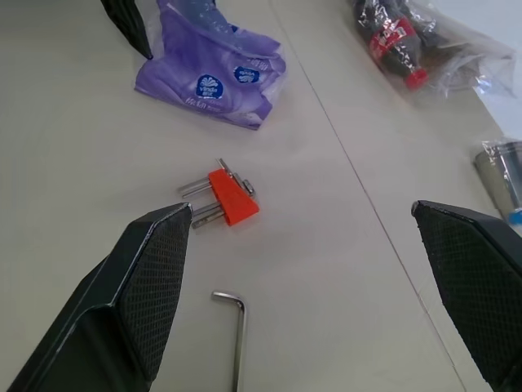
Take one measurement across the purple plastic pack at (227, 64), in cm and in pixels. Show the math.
Actual span ≈ 11.7 cm
Endpoints: (160, 42), (282, 82)
Span in pixels = sqrt((282 - 160)^2 + (82 - 42)^2) = 128 px
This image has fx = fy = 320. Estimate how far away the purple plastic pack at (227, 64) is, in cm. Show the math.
Distance from the camera = focal length * actual span / span in pixels = 320 * 11.7 / 128 = 29.2 cm
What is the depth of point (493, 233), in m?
0.070
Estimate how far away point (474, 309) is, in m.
0.073
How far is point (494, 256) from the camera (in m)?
0.066
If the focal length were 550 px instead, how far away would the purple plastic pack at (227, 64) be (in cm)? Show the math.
Distance from the camera = focal length * actual span / span in pixels = 550 * 11.7 / 128 = 50.3 cm
